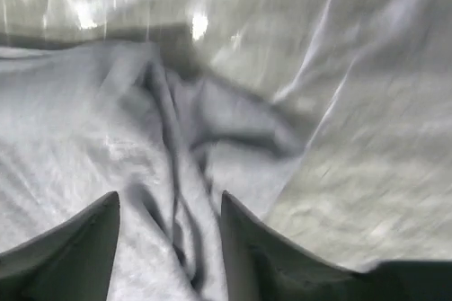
Taken left-right from the claw, the grey cloth at (x=17, y=136) is located 3.7 in to the left.
The forward offset of the grey cloth at (x=17, y=136) from the gripper's fingertips along the tool axis is 2.4 in.
